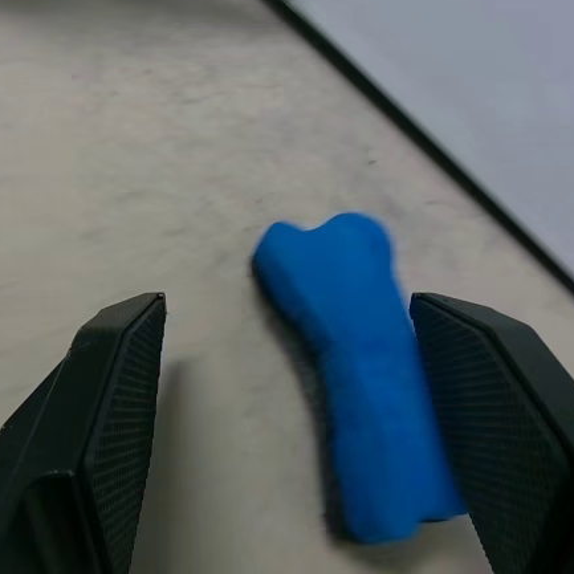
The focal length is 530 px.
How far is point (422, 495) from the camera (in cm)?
9.4
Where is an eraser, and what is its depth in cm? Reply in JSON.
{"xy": [359, 369], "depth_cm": 10.9}
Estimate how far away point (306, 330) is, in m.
0.12
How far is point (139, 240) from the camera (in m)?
0.13
